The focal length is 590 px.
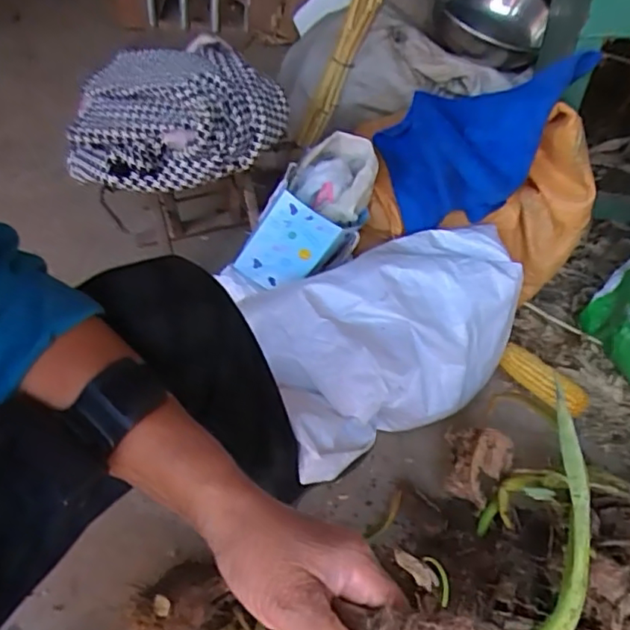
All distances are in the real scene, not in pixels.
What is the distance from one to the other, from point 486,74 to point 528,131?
1.031 feet

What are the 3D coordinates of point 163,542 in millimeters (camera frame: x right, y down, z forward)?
(-192, 288, 750)

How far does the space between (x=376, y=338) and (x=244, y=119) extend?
345 mm

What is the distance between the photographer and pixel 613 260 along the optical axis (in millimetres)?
1088

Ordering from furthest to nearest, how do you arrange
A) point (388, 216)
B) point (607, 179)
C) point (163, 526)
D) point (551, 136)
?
point (607, 179) → point (388, 216) → point (551, 136) → point (163, 526)

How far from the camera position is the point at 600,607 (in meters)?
0.583

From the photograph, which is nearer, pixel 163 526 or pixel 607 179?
pixel 163 526

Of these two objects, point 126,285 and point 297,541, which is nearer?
point 297,541

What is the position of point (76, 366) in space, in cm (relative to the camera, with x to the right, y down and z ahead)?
(-13.8, 3.0, 34.2)

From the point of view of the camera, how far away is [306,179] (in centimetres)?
88.9

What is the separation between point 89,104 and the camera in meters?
0.843

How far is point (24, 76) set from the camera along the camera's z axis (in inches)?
68.37

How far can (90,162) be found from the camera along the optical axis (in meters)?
0.844

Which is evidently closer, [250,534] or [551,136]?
[250,534]

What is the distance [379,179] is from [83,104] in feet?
1.467

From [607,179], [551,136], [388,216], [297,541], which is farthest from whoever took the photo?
[607,179]

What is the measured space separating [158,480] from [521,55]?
98.5cm

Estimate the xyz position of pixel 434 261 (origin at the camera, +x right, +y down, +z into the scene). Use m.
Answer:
(0.168, -0.075, 0.829)

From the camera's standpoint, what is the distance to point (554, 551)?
2.146 feet

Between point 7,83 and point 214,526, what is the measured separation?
182.2 cm

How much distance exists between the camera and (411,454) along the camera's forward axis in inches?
33.11

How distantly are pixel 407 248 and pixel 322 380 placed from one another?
24.8cm

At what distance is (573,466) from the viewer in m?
0.478
